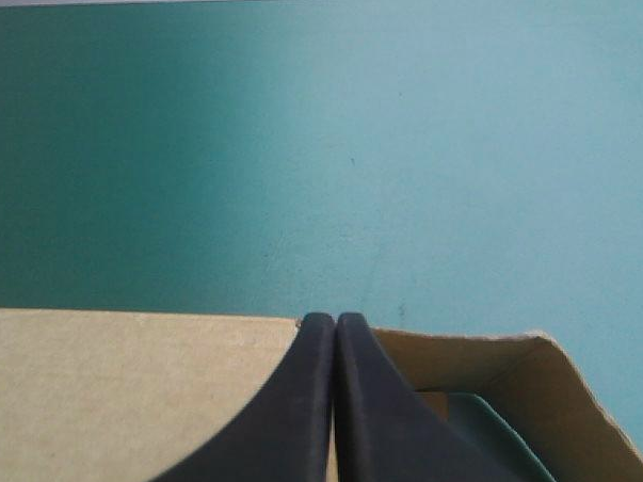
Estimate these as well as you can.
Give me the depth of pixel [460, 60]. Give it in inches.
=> It's 20.1 inches away.
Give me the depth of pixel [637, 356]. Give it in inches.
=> It's 15.1 inches away.
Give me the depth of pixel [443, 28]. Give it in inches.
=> It's 20.9 inches away.
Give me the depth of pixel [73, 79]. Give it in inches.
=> It's 21.3 inches away.
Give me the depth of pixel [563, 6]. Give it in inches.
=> It's 20.8 inches away.
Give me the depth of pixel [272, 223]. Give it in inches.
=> It's 17.9 inches away.
